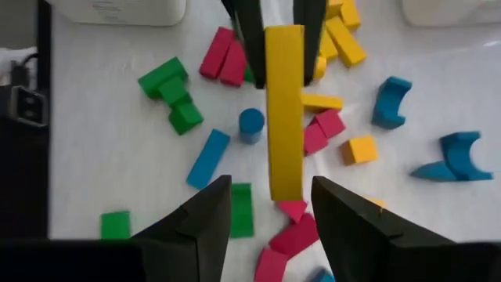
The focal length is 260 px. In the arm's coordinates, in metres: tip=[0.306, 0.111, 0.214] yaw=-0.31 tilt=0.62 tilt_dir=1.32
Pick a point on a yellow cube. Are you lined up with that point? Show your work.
Yellow cube: at (360, 149)
Spot straight below the gripper: (272, 186)
Offset right in the picture ≈ 0.115 m
Offset up in the picture ≈ 0.059 m
Picture right, in the arm's axes = (cos(yaw), sin(yaw)) = (cos(-0.31), sin(-0.31)) = (0.952, -0.305)
Picture up, in the arm's axes = (-sin(yaw), cos(yaw)) = (0.305, 0.952)
Move = offset right · picture right + offset up · picture up = 0.115 · (0.952, -0.305) + 0.059 · (0.305, 0.952) = (0.127, 0.021) m
Goal = tip + move = (0.306, 0.111) + (0.127, 0.021) = (0.433, 0.132) m
Distance to move = √(0.127² + 0.021²) = 0.129 m
Lined up (within 0.02 m)? 0.129 ≥ 0.02, so no
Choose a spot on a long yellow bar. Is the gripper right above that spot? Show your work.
Long yellow bar: at (286, 110)
Spot straight below the gripper: (272, 186)
Offset right in the picture ≈ 0.005 m
Offset up in the picture ≈ 0.032 m
Picture right, in the arm's axes = (cos(yaw), sin(yaw)) = (cos(-0.31), sin(-0.31)) = (0.952, -0.305)
Picture up, in the arm's axes = (-sin(yaw), cos(yaw)) = (0.305, 0.952)
Move = offset right · picture right + offset up · picture up = 0.005 · (0.952, -0.305) + 0.032 · (0.305, 0.952) = (0.015, 0.029) m
Goal = tip + move = (0.306, 0.111) + (0.015, 0.029) = (0.321, 0.140) m
Distance to move = √(0.015² + 0.029²) = 0.033 m
Lined up (within 0.02 m)? 0.033 ≥ 0.02, so no
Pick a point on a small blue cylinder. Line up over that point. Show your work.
Small blue cylinder: at (250, 124)
Spot straight below the gripper: (272, 186)
Offset right in the picture ≈ -0.017 m
Offset up in the picture ≈ 0.079 m
Picture right, in the arm's axes = (cos(yaw), sin(yaw)) = (cos(-0.31), sin(-0.31)) = (0.952, -0.305)
Picture up, in the arm's axes = (-sin(yaw), cos(yaw)) = (0.305, 0.952)
Move = offset right · picture right + offset up · picture up = -0.017 · (0.952, -0.305) + 0.079 · (0.305, 0.952) = (0.008, 0.080) m
Goal = tip + move = (0.306, 0.111) + (0.008, 0.080) = (0.314, 0.191) m
Distance to move = √(0.008² + 0.080²) = 0.080 m
Lined up before the move (within 0.02 m)? 0.080 ≥ 0.02, so no
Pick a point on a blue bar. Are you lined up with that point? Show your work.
Blue bar: at (209, 157)
Spot straight below the gripper: (272, 186)
Offset right in the picture ≈ -0.070 m
Offset up in the picture ≈ 0.050 m
Picture right, in the arm's axes = (cos(yaw), sin(yaw)) = (cos(-0.31), sin(-0.31)) = (0.952, -0.305)
Picture up, in the arm's axes = (-sin(yaw), cos(yaw)) = (0.305, 0.952)
Move = offset right · picture right + offset up · picture up = -0.070 · (0.952, -0.305) + 0.050 · (0.305, 0.952) = (-0.051, 0.069) m
Goal = tip + move = (0.306, 0.111) + (-0.051, 0.069) = (0.255, 0.180) m
Distance to move = √((-0.051)² + 0.069²) = 0.086 m
Lined up (within 0.02 m)? 0.086 ≥ 0.02, so no
